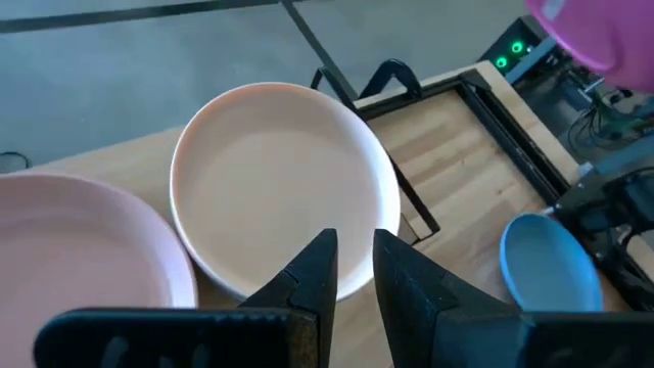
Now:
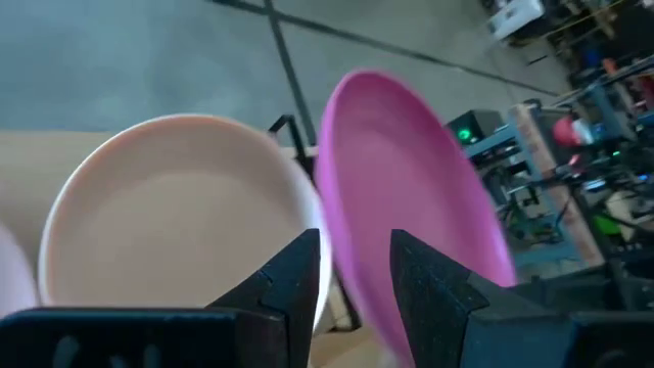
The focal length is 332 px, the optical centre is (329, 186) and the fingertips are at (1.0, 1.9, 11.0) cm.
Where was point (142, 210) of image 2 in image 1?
[231, 173]
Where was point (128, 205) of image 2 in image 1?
[219, 172]
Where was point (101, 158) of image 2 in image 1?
[190, 138]
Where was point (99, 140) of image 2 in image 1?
[180, 128]
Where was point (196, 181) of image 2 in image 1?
[266, 140]
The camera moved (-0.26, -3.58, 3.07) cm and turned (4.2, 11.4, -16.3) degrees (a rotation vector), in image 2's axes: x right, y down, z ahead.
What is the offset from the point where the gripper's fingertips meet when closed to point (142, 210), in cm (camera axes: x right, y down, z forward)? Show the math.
In image 1: (231, 173)
Lens distortion: small
With the camera's turn undone = (231, 173) rotated by (-4.2, -11.4, 16.3) degrees = (160, 158)
Shift in y = 158 − 210 = -52 px
Pixels from centre = 158 − 186 = -28 px
Depth = (focal length × move down − pixels from centre × move ahead) ÷ shift = (332 × (-3.58) − (-28) × 3.07) ÷ (-52) = (-1188.56 − (-85.96)) ÷ (-52) = -1102.6 ÷ (-52) = 21.2 cm
Right of the camera = (x − centre x) × depth ÷ focal length = (142 − 329) × 21.2 ÷ 332 = -11.9 cm
Down from the camera = (y − centre y) × depth ÷ focal length = (210 − 186) × 21.2 ÷ 332 = 1.5 cm
Offset = (right, down, depth) − fingertips = (-11.9, 1.5, 21.2) − (1.0, 1.9, 11.0) = (-12.9, -0.4, 10.2) cm
If I closed now, would that point be between the fingertips? no
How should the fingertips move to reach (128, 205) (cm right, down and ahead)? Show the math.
In image 1: (219, 172)
Lens distortion: small
With the camera's turn undone = (219, 172) rotated by (-4.2, -11.4, 16.3) degrees = (147, 153)
Shift in y = 153 − 205 = -52 px
Pixels from centre = 153 − 186 = -33 px
Depth = (focal length × move down − pixels from centre × move ahead) ÷ shift = (332 × (-3.58) − (-33) × 3.07) ÷ (-52) = (-1188.56 − (-101.31)) ÷ (-52) = -1087.25 ÷ (-52) = 20.9 cm
Right of the camera = (x − centre x) × depth ÷ focal length = (128 − 329) × 20.9 ÷ 332 = -12.7 cm
Down from the camera = (y − centre y) × depth ÷ focal length = (205 − 186) × 20.9 ÷ 332 = 1.2 cm
Offset = (right, down, depth) − fingertips = (-12.7, 1.2, 20.9) − (1.0, 1.9, 11.0) = (-13.7, -0.7, 9.9) cm
If I closed now, would that point be between the fingertips? no
